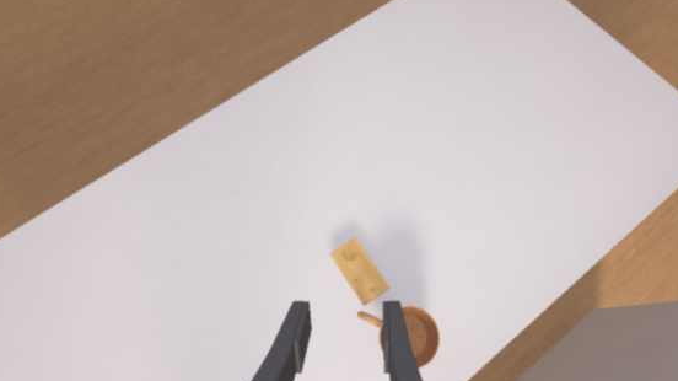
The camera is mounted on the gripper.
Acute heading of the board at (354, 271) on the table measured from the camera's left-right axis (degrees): 57
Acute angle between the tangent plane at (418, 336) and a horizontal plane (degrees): 0
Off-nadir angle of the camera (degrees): 22
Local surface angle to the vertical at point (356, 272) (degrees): 90
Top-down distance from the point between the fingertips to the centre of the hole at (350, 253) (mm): 105
